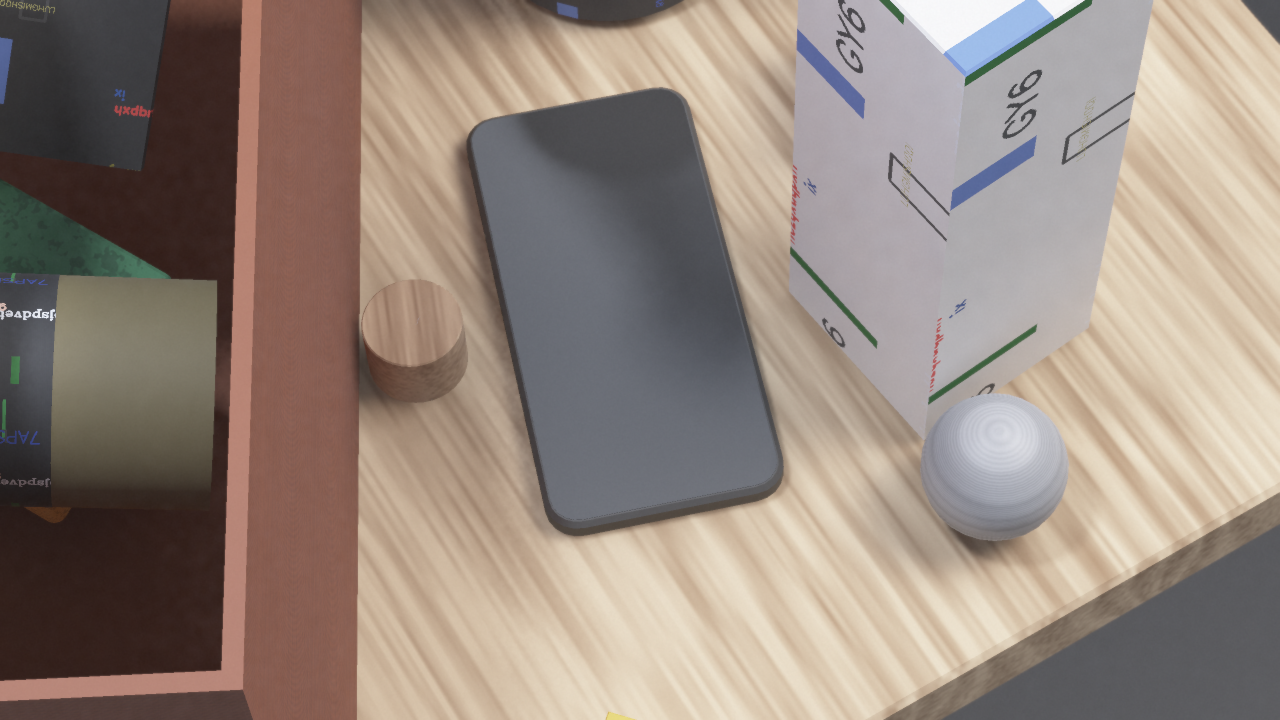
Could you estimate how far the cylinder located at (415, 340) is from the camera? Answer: 0.911 m
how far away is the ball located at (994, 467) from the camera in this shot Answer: 0.865 m
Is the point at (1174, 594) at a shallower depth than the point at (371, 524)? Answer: nope
